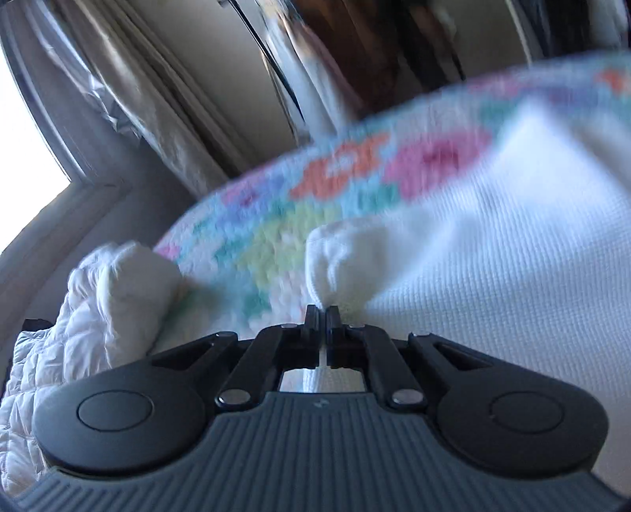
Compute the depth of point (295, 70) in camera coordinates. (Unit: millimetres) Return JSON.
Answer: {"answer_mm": 696}
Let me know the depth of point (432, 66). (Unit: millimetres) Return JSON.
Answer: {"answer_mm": 676}
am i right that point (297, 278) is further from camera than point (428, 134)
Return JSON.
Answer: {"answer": false}
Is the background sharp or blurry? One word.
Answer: Blurry
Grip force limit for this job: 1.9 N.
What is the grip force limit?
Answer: The grip force limit is 1.9 N.
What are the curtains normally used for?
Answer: Covering a window
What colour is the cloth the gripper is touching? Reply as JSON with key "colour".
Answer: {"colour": "white"}
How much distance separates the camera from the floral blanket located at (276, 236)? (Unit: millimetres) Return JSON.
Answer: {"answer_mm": 363}
